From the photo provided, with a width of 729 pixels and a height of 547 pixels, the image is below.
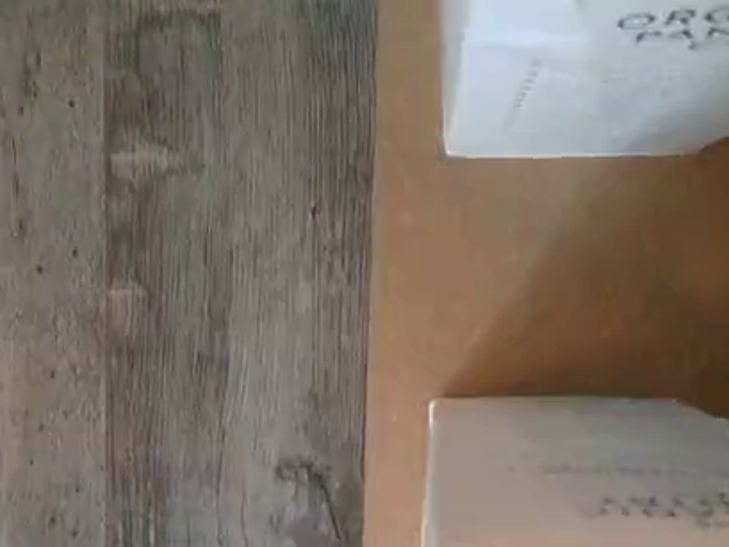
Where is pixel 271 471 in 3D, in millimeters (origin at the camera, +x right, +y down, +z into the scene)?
(-31, 67, 361)

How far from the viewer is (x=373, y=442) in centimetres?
29.0

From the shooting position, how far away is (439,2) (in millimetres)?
286

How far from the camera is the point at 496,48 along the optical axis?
149mm

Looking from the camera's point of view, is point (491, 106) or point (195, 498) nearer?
point (491, 106)

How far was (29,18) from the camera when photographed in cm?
36.5

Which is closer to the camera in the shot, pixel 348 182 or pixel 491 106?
pixel 491 106

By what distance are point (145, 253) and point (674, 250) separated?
17.5 cm

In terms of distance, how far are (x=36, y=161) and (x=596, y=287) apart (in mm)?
192

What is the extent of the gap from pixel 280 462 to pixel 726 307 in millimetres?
157

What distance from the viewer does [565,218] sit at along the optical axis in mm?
286

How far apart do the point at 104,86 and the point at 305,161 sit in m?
0.07

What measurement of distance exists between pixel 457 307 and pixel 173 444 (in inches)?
4.96

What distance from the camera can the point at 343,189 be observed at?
361 millimetres

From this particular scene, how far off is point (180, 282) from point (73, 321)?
0.04m

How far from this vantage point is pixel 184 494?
0.36 m

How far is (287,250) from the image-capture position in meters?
0.36

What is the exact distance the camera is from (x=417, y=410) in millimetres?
289

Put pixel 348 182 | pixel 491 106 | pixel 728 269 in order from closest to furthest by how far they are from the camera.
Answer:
1. pixel 491 106
2. pixel 728 269
3. pixel 348 182

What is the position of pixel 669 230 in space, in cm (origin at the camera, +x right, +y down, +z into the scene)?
(8.1, -1.1, 28.4)

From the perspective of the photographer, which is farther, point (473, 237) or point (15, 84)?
point (15, 84)

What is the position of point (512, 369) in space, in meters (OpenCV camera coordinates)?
(0.040, 0.026, 0.287)

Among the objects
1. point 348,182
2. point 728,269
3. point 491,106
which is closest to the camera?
point 491,106
